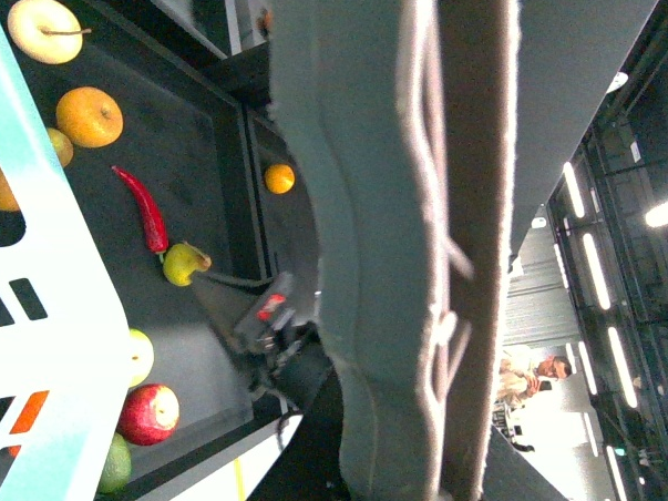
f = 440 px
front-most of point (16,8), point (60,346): point (60,346)
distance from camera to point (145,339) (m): 0.583
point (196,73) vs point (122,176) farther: point (196,73)
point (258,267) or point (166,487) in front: point (166,487)
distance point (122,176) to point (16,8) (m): 0.238
